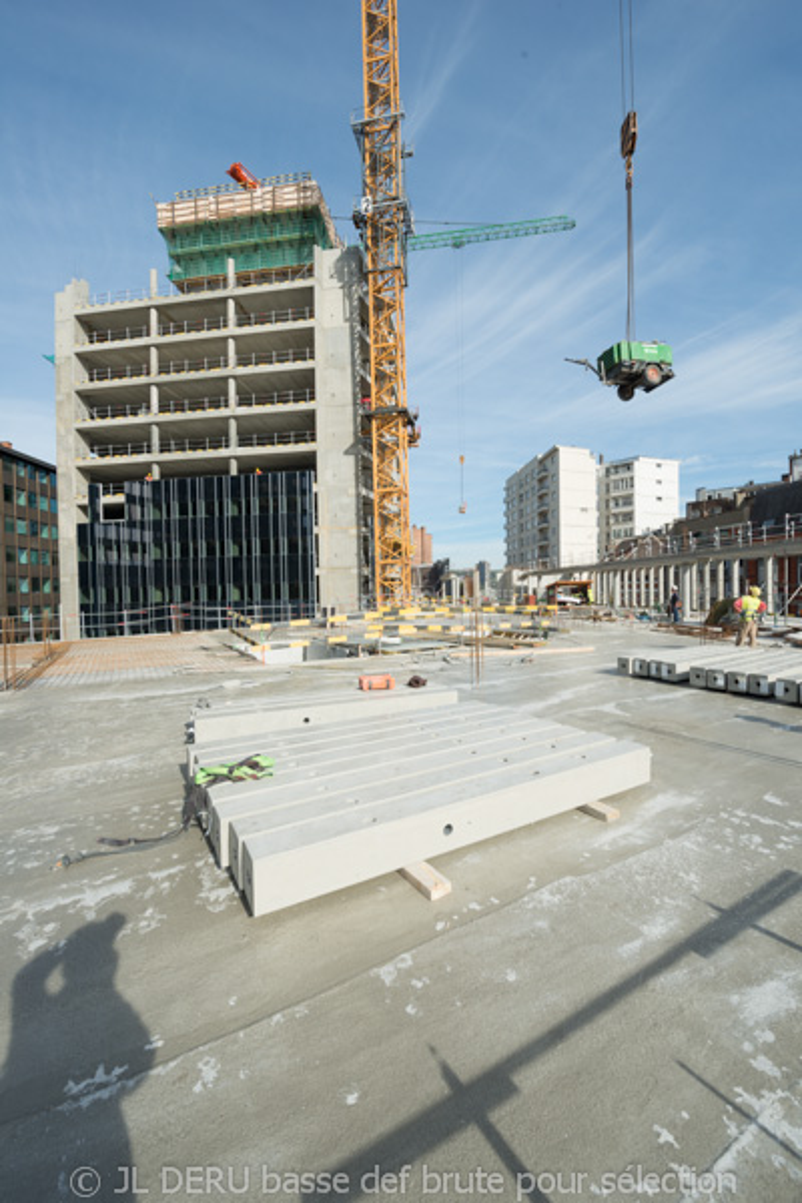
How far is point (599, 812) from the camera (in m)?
4.199
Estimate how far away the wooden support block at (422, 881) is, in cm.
321.1
